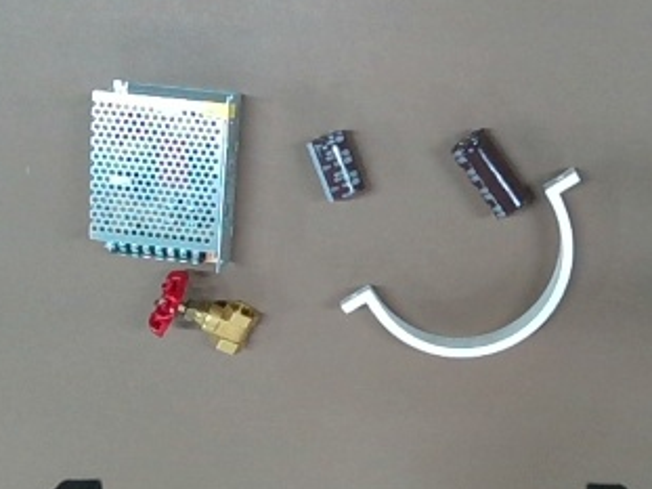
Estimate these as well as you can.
distance pixel column 642, row 166 and the capacitors at pixel column 336, row 162
(in m) Reply in plain English. approx 0.224 m
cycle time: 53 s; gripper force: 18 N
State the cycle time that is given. The cycle time is 53 s.
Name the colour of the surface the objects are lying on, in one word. Brown
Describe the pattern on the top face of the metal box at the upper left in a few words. Rows of small round holes
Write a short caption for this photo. Assorted hardware and electronic parts
